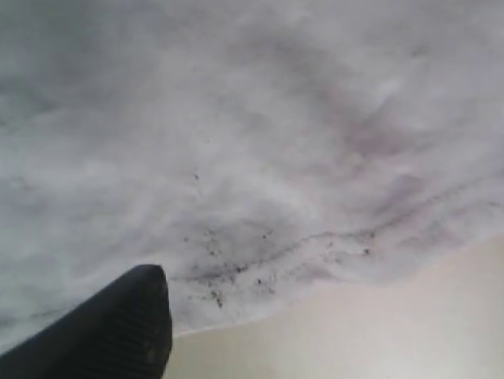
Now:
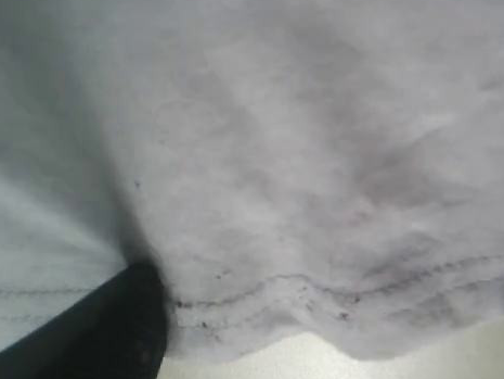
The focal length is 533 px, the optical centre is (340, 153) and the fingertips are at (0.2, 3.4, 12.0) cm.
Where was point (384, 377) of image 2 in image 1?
[407, 293]
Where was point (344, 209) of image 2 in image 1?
[344, 165]
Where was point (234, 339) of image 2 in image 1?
[284, 291]
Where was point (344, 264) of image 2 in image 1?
[356, 209]
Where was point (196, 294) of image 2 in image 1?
[250, 256]
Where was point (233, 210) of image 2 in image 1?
[264, 186]
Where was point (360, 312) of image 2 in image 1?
[377, 245]
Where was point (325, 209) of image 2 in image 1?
[330, 171]
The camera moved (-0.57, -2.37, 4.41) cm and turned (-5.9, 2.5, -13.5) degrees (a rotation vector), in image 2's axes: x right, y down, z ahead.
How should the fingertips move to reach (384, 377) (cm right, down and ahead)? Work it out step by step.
Same point in image 1: (407, 293)
Lens distortion: small
Corrected for the turn = (407, 293) rotated by (5.9, -2.5, 13.5) degrees = (355, 244)
Parallax in y = 244 − 377 = -133 px
Pixels from centre = 244 − 153 = 91 px
Depth = (focal length × move down − pixels from centre × move ahead) ÷ parallax = (533 × (-2.37) − 91 × 4.41) ÷ (-133) = (-1263.21 − 401.31) ÷ (-133) = -1664.52 ÷ (-133) = 12.5 cm
Right of the camera = (x − centre x) × depth ÷ focal length = (384 − 340) × 12.5 ÷ 533 = 1.0 cm
Down from the camera = (y − centre y) × depth ÷ focal length = (377 − 153) × 12.5 ÷ 533 = 5.3 cm
From the fingertips = (right, down, depth) − fingertips = (1.0, 5.3, 12.5) − (0.2, 3.4, 12.0) = (0.8, 1.9, 0.5) cm
Between the fingers? no
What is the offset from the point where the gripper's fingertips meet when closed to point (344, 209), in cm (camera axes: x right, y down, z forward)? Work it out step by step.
Same point in image 1: (344, 165)
Lens distortion: small
Corrected for the turn = (344, 165) rotated by (5.9, -2.5, 13.5) degrees = (324, 108)
Parallax in y = 108 − 209 = -101 px
Pixels from centre = 108 − 153 = -45 px
Depth = (focal length × move down − pixels from centre × move ahead) ÷ parallax = (533 × (-2.37) − (-45) × 4.41) ÷ (-101) = (-1263.21 − (-198.45)) ÷ (-101) = -1064.76 ÷ (-101) = 10.5 cm
Right of the camera = (x − centre x) × depth ÷ focal length = (344 − 340) × 10.5 ÷ 533 = 0.1 cm
Down from the camera = (y − centre y) × depth ÷ focal length = (209 − 153) × 10.5 ÷ 533 = 1.1 cm
From the fingertips = (right, down, depth) − fingertips = (0.1, 1.1, 10.5) − (0.2, 3.4, 12.0) = (-0.1, -2.3, -1.5) cm
Between the fingers? no
